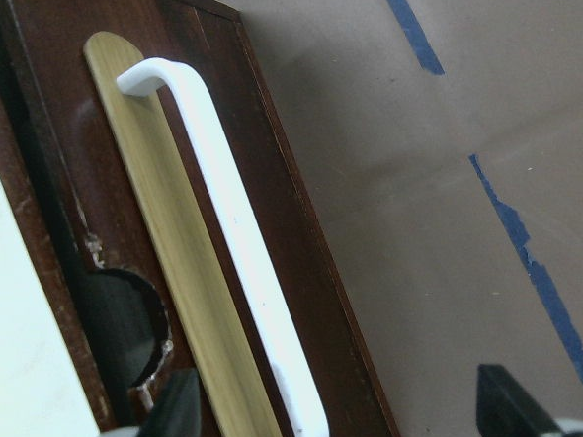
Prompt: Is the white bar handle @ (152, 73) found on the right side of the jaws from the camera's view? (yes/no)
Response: No

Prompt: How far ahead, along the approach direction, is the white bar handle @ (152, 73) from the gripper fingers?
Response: 2 cm

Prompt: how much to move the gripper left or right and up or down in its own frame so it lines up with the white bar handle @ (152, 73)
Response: Left 7 cm; up 11 cm

